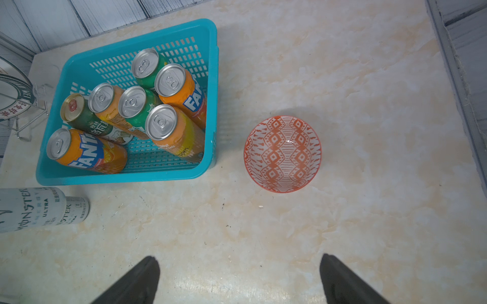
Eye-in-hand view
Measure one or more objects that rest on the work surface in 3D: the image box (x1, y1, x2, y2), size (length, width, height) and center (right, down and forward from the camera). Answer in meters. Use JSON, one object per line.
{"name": "orange patterned bowl", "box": [244, 116, 321, 193], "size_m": [0.114, 0.110, 0.050], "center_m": [0.064, 0.008, 0.289]}

